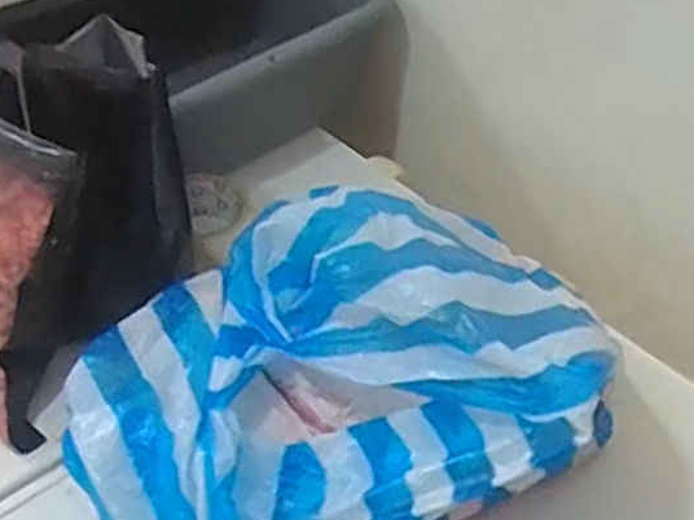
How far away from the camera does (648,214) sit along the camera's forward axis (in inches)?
35.38

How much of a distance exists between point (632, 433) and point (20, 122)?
52.3 cm

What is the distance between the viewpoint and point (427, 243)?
1.903 ft

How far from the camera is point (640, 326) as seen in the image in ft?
3.059

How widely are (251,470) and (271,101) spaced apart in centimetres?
44.8

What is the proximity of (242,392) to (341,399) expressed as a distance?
7.4 centimetres

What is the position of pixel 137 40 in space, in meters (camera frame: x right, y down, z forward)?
(-0.162, -0.171, 0.718)

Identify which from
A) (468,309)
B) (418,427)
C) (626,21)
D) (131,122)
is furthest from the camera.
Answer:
(626,21)

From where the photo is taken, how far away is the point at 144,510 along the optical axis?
1.878ft

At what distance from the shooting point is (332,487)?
23.41 inches

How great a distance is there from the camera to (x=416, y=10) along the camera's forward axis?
0.989m

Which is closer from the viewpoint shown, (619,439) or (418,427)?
(418,427)

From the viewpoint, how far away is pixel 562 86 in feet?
3.007

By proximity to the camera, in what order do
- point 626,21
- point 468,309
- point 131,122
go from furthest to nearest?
point 626,21, point 131,122, point 468,309

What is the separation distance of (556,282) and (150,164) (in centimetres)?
32.6

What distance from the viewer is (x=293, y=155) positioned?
0.985 metres

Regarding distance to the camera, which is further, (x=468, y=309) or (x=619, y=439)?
(x=619, y=439)

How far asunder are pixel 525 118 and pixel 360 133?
0.695 feet

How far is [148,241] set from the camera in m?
0.736

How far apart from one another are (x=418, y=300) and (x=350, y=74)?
0.572 m

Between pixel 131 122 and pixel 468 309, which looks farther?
pixel 131 122

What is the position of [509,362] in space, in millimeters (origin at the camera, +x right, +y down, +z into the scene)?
(83, 53, 514)

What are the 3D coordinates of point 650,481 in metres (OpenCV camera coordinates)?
(0.211, 0.155, 0.710)
